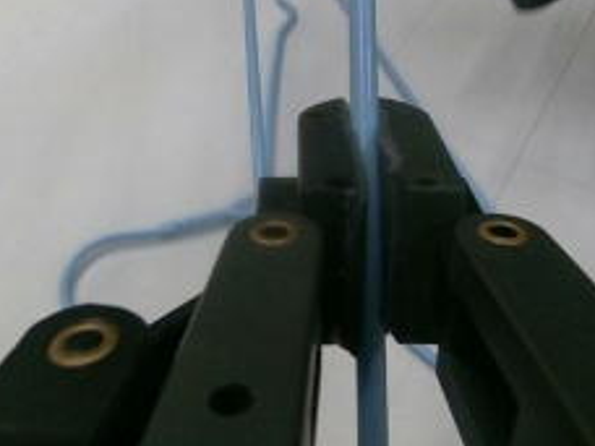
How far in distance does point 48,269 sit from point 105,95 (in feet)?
0.373

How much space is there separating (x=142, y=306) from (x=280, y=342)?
201 millimetres

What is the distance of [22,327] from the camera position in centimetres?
24.7

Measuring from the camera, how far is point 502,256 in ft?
0.241

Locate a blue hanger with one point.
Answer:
[361,43]

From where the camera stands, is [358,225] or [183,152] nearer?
[358,225]

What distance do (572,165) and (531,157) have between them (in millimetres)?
21

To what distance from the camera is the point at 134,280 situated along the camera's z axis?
257mm

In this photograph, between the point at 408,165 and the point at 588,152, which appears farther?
the point at 588,152

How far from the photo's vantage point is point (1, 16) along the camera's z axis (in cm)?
36.9

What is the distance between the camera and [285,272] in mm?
73

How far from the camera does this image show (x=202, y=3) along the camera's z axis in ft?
1.212

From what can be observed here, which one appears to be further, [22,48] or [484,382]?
[22,48]

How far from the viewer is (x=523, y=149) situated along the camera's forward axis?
0.289 m

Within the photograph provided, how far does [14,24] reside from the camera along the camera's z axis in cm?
36.4

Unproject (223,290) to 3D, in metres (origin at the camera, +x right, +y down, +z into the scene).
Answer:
(-0.009, 0.008, 0.069)

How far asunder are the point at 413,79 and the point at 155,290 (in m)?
0.185

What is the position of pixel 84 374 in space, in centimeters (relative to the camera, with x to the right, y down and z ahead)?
(-2.2, 1.6, 6.0)
